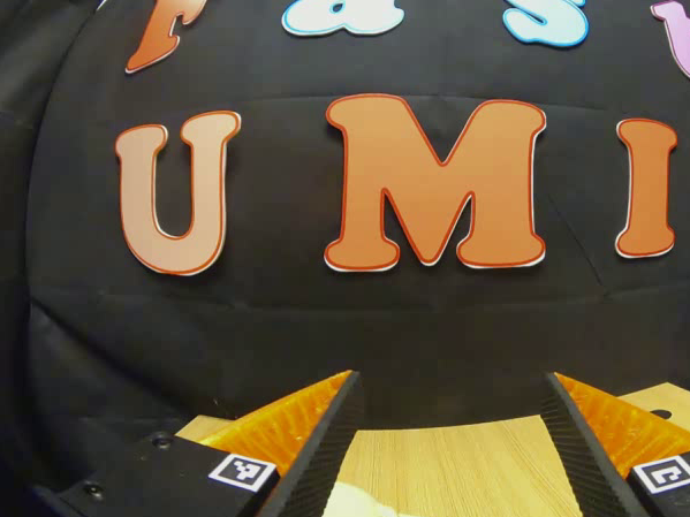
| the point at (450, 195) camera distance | 55 cm |
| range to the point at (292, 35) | 55 cm |
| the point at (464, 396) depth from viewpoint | 64 cm |
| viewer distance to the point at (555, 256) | 55 cm |
